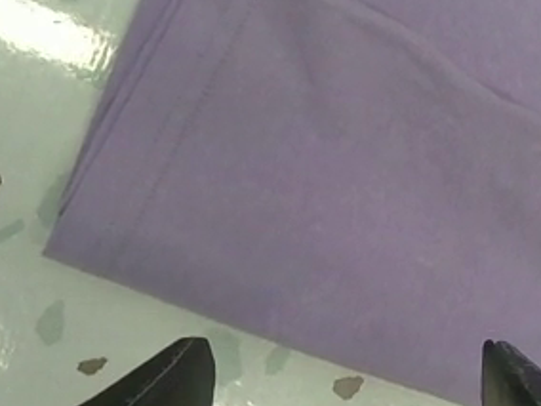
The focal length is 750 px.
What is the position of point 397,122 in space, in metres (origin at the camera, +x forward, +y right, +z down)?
(0.258, 0.045, -0.028)

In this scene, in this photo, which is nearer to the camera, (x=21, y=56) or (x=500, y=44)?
(x=21, y=56)

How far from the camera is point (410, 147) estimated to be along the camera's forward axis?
0.259 m

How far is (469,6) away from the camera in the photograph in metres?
0.261

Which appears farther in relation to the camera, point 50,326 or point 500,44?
point 500,44

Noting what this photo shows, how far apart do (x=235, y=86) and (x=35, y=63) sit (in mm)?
60

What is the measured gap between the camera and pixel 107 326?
24.5 cm

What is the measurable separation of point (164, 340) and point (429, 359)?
0.094 metres

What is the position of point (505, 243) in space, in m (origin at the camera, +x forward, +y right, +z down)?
(0.269, 0.088, 0.015)

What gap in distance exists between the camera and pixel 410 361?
0.264m

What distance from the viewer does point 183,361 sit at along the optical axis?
0.424 feet

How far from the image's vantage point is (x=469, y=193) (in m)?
0.265

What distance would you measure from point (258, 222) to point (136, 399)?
0.145 metres

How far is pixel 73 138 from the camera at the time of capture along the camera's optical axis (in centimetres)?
24.0

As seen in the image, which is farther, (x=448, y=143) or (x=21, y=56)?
(x=448, y=143)

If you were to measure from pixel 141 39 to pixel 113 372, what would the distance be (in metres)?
0.106

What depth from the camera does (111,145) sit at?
24.2 centimetres

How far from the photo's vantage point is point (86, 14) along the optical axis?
0.782ft

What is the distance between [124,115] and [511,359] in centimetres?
15.6

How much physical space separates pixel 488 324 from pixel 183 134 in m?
0.130

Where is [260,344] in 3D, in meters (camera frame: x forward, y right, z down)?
(0.254, -0.003, 0.048)
